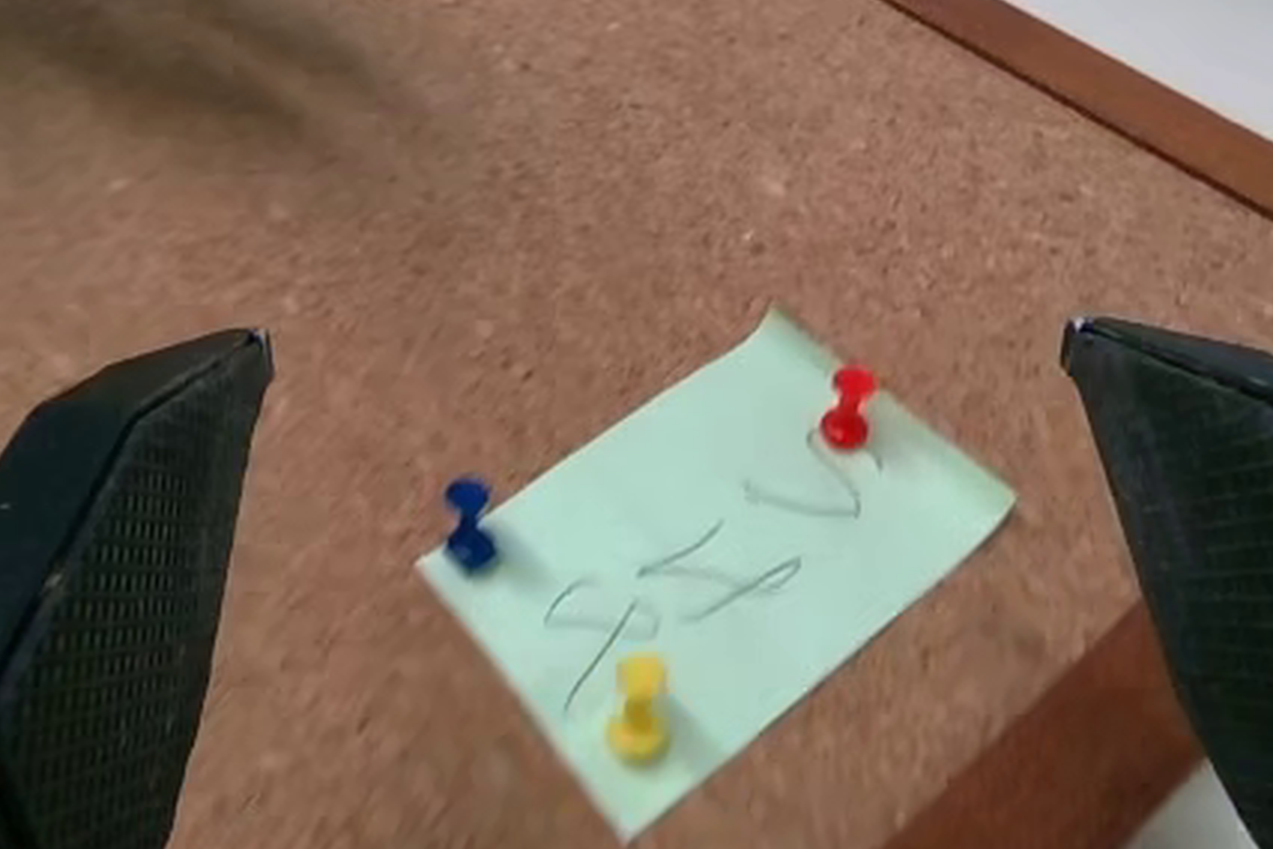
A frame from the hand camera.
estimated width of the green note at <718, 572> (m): 0.050
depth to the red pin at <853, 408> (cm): 17.8
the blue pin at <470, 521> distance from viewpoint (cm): 16.7
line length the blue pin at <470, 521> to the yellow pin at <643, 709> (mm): 35
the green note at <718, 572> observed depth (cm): 17.0
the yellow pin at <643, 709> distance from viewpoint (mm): 150
